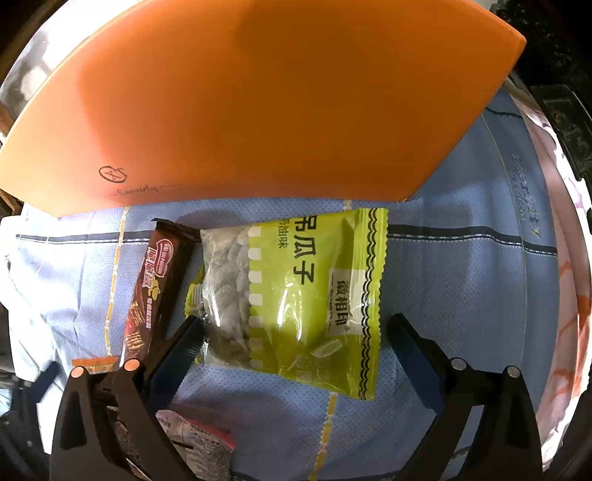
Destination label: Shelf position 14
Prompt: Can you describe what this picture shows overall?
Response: Several packaged snacks lie on a blue fabric with stitched lines, with a large smooth orange object across the top. Two dark gripper fingers reach in from the bottom, on either side of a shiny packet. Pinkish fabric shows along the right edge.

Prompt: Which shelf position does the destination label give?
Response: The label gives shelf position 14.

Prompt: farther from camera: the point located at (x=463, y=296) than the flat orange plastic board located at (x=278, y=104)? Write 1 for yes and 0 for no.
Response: 1

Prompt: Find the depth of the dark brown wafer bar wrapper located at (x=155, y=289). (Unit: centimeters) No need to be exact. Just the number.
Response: 11

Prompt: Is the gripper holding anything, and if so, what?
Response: No, its fingers are open on either side of the green packet and don't appear to be gripping it.

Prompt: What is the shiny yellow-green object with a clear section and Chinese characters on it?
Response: A packet of seeds

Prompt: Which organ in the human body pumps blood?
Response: The heart

